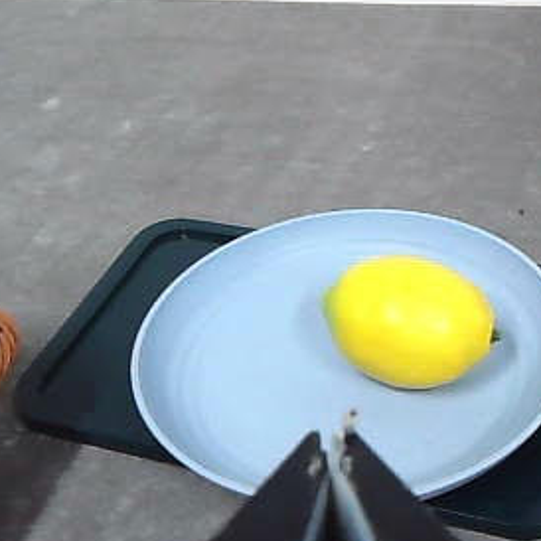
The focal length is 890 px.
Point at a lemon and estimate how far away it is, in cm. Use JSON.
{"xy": [409, 320], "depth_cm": 37.5}
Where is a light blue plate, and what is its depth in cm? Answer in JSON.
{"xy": [239, 366], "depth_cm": 42.9}
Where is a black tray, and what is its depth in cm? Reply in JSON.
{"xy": [76, 386], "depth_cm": 43.8}
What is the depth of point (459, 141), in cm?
59.2
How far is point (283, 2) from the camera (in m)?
0.801
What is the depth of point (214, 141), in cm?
62.4
